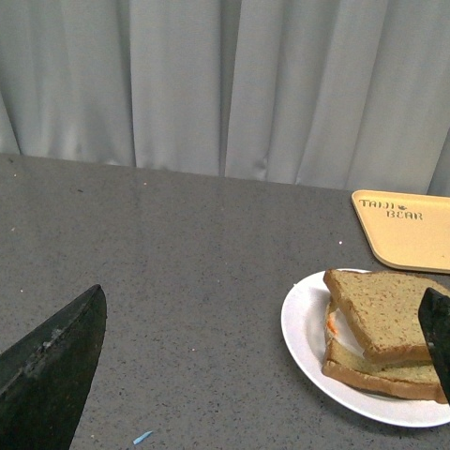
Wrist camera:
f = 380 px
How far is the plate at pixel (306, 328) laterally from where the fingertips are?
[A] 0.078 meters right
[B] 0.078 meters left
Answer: A
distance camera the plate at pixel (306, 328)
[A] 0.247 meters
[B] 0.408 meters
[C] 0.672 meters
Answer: B
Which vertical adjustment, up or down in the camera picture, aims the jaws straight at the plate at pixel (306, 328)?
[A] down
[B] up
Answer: A
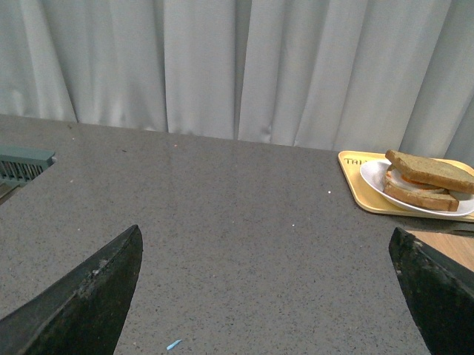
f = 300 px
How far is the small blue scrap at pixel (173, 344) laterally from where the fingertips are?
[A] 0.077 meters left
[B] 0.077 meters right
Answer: A
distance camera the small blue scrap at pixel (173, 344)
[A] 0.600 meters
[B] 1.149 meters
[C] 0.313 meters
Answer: C
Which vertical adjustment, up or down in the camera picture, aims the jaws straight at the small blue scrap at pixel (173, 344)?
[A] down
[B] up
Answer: A
